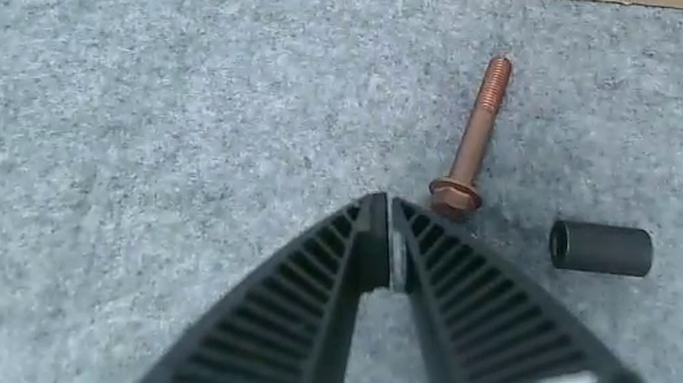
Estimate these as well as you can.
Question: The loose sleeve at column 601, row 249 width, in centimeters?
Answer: About 1.8 centimeters.

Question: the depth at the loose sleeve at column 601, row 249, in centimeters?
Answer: About 22.2 centimeters.

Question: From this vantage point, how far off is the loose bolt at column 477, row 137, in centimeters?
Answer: About 23.9 centimeters.

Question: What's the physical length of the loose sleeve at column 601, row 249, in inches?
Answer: About 1.5 inches.

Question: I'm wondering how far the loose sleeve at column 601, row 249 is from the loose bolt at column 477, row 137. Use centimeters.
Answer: About 6.2 centimeters.

